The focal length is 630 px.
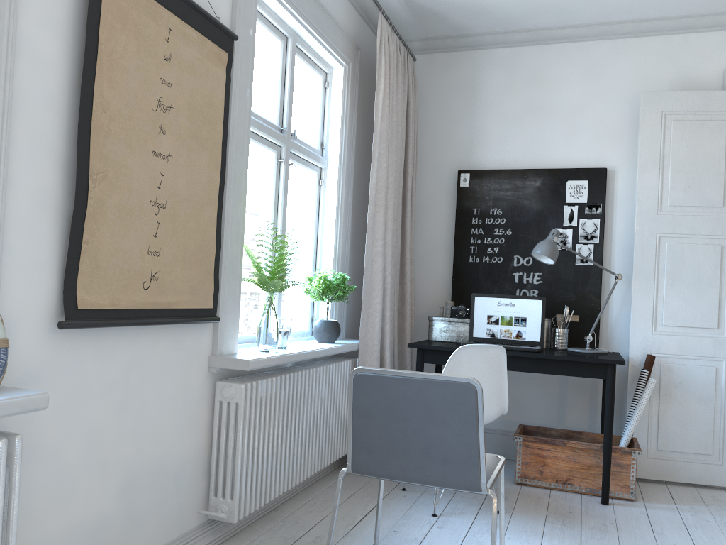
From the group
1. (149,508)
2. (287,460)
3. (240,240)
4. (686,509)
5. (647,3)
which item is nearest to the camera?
(149,508)

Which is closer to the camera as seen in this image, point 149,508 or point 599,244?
point 149,508

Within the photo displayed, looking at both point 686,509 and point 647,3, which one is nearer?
point 686,509

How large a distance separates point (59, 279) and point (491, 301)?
2.67 metres

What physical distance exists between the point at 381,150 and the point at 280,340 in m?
1.38

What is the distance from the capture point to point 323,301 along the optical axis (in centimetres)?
367

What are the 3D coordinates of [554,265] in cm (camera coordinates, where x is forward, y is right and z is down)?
(405, 124, -12)

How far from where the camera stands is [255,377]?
2.68 m

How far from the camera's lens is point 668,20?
12.6ft

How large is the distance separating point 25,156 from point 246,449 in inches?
54.2

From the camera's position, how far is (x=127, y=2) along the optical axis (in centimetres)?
189

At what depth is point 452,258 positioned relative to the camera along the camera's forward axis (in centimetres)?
433

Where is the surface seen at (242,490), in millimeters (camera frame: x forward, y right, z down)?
(2490, -476, 818)

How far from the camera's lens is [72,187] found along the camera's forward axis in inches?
70.3

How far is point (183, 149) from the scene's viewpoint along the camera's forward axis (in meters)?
2.19

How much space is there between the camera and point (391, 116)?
3.78 m

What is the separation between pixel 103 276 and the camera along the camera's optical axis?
1.88 metres

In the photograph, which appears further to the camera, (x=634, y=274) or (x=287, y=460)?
(x=634, y=274)

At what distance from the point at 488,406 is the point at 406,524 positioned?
0.67 m

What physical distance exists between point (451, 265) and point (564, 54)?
157 centimetres

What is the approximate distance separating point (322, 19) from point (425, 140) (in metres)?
1.35

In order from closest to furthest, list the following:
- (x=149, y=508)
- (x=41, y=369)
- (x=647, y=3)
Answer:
1. (x=41, y=369)
2. (x=149, y=508)
3. (x=647, y=3)

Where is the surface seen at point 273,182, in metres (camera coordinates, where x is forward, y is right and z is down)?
(3.15, -0.45, -0.51)
